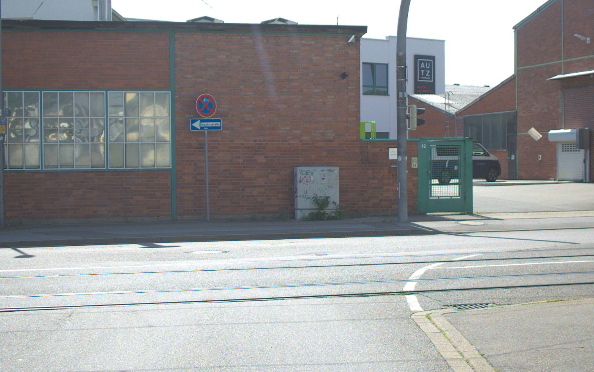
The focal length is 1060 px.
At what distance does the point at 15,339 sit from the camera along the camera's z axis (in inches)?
338

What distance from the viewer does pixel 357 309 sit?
10259mm

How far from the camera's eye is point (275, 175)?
27.8 metres

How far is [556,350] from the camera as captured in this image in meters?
7.86

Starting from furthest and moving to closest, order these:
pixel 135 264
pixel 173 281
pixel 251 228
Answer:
pixel 251 228
pixel 135 264
pixel 173 281

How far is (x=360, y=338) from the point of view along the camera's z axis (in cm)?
859

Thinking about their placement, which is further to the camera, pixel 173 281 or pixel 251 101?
pixel 251 101

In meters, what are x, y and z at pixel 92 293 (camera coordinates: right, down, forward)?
(-2.23, 1.22, 11.68)

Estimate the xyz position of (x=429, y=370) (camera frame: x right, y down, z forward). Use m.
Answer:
(0.94, 1.30, 7.40)

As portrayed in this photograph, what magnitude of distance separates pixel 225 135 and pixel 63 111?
4.12 metres

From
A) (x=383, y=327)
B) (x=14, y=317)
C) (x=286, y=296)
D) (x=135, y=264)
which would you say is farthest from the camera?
(x=135, y=264)

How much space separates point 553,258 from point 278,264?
3996 mm

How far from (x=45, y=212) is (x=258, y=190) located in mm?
5437

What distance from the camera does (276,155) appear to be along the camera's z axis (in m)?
27.8

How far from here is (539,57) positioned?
49.3 metres

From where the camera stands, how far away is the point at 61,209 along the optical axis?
26664 millimetres

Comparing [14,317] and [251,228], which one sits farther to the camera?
[251,228]

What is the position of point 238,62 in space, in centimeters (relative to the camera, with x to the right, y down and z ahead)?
(-148, -309, 2749)

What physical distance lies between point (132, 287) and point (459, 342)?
481 cm

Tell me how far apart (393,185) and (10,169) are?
32.6 feet

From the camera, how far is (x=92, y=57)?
26728 millimetres

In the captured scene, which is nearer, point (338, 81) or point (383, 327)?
point (383, 327)

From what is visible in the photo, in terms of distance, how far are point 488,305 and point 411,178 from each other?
16362mm
